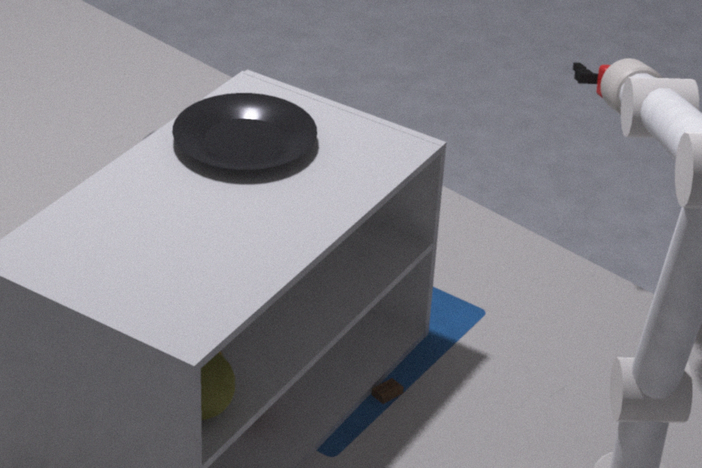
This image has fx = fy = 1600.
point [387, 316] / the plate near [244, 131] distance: 0.3 m
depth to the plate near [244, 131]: 1.8 m
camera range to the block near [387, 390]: 1.9 m
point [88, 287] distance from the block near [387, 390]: 0.5 m
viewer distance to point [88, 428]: 1.7 m
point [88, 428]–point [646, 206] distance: 1.9 m
